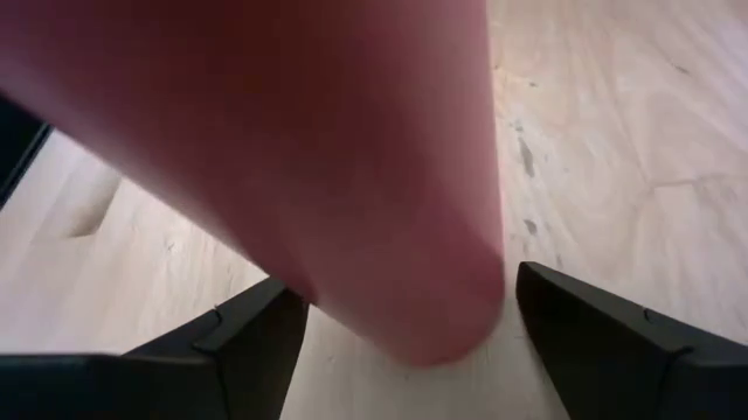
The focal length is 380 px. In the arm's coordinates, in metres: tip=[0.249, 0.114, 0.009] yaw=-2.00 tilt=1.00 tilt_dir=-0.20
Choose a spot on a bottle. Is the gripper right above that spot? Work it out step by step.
Bottle: at (339, 163)
Where the gripper would land: (425, 297)
Error right in the picture ≈ 0.008 m (measured parallel to the ground, though from here the point appears left of the landing spot)
Error up in the picture ≈ -0.015 m (measured parallel to the ground, though from here the point appears above the landing spot)
Picture right, in the arm's axes = (cos(yaw), sin(yaw)) = (cos(-2.00), sin(-2.00)) = (-0.416, -0.909)
Picture up, in the arm's axes = (-sin(yaw), cos(yaw)) = (0.909, -0.416)
Move = error right * picture right + error up * picture up = 0.008 * (-0.416, -0.909) + (-0.015) * (0.909, -0.416) = (-0.017, -0.001) m
Goal = tip + move = (0.249, 0.114) + (-0.017, -0.001) = (0.232, 0.113) m
Length of the move = sqrt((-0.017)^2 + (-0.001)^2) = 0.017 m
Lined up (within 0.02 m)? 0.017 < 0.02, so yes
